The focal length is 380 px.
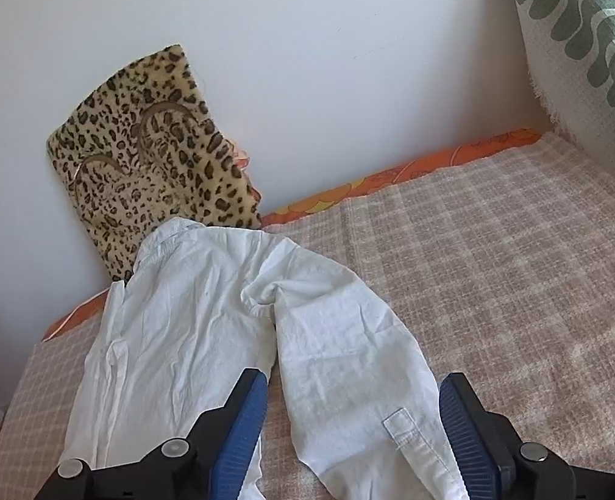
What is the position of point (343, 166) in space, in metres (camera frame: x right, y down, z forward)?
(0.063, -0.151, 0.669)

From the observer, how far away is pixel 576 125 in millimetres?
426

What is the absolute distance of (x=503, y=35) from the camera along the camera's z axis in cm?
51.3

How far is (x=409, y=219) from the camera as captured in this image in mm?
452

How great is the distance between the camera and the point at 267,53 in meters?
0.553

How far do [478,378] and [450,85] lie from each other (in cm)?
51.7

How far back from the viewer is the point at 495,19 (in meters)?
0.498

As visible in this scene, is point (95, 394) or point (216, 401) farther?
point (95, 394)

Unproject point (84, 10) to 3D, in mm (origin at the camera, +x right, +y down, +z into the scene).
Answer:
(-405, -425, 475)

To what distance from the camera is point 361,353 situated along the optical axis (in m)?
0.316

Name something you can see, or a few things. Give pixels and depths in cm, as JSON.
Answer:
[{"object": "leopard cushion", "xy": [145, 154], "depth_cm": 59.6}, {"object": "outstretched sleeve", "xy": [376, 404], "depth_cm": 25.8}]

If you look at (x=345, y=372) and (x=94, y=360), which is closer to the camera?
(x=345, y=372)

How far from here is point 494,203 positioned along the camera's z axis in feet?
1.340

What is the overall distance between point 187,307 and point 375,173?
36.1 centimetres

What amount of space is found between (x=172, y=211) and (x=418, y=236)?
42.2cm

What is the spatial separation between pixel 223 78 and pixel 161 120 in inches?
4.82

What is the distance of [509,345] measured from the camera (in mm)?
264

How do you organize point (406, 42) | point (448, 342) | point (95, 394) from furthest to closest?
point (406, 42)
point (95, 394)
point (448, 342)
